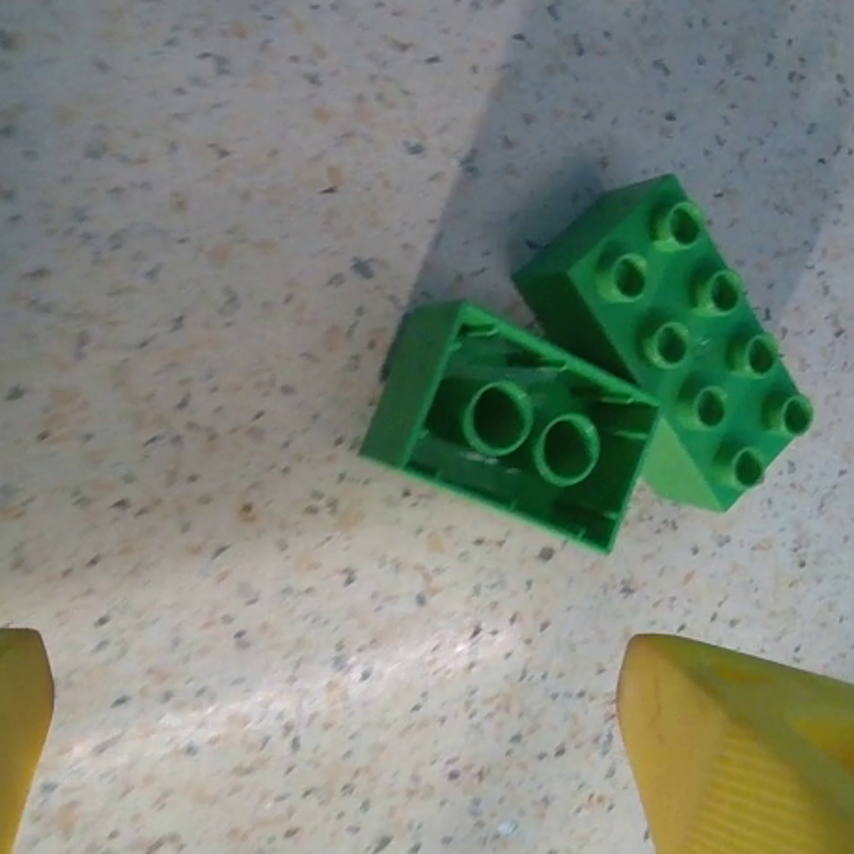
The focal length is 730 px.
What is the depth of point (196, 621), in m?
0.136
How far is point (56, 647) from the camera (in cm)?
12.9
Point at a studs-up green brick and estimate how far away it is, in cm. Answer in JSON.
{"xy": [634, 289], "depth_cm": 13.4}
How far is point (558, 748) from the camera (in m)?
0.164
